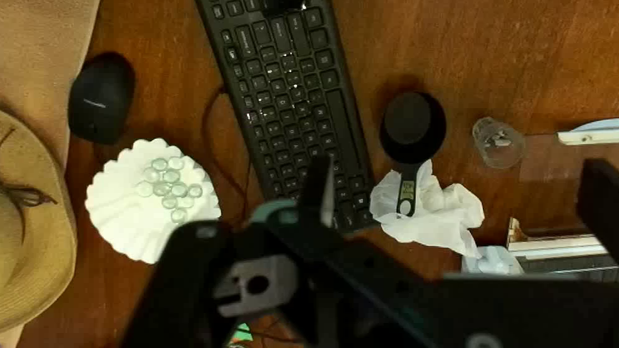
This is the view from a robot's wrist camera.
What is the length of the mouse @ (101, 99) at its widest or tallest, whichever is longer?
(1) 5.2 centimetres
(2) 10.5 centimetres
2
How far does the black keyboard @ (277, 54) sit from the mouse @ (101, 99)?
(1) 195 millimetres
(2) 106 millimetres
1
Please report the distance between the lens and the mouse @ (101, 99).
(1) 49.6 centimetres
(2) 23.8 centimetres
1
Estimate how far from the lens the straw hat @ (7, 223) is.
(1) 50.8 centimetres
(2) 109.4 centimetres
1
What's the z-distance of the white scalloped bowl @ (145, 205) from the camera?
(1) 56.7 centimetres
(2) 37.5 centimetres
1
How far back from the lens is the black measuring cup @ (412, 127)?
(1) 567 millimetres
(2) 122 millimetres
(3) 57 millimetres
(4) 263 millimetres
1
